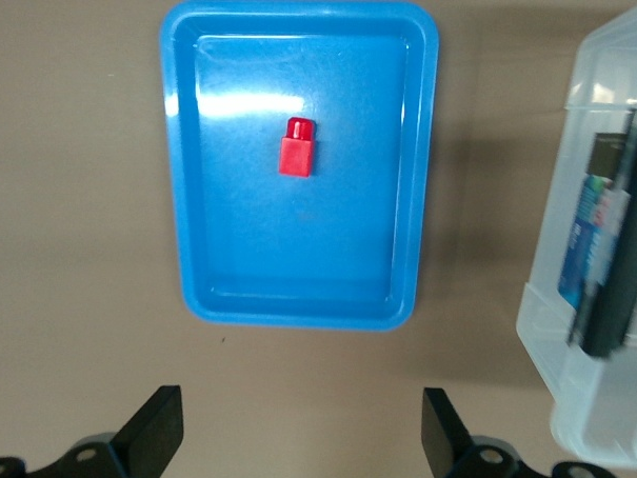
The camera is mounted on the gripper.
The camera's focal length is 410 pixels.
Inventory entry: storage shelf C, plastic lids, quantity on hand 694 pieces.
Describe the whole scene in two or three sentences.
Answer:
A blue tray holding a small red object sits on a beige surface. To its right is a clear plastic container with several items inside, including a long black one. Two black gripper fingers reach in from the bottom edge.
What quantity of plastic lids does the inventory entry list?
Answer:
694 pieces
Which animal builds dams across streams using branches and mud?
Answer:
The beaver builds dams from branches and mud.
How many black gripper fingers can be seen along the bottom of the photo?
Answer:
There are two black gripper fingers.
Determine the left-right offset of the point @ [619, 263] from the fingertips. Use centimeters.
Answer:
right: 21.7cm
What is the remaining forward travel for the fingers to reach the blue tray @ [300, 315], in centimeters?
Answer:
roughly 30.7cm
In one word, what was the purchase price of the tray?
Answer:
Unknown
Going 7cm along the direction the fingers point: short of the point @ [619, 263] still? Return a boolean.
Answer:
true
